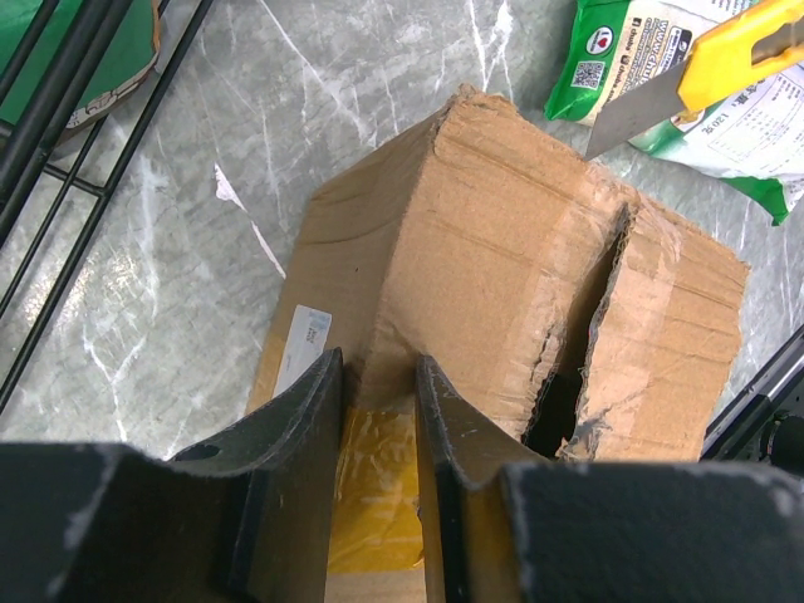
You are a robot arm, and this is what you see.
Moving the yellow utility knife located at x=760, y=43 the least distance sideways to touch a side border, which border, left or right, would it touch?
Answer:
right
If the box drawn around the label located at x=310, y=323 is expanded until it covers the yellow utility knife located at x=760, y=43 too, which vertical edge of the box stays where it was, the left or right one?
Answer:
left
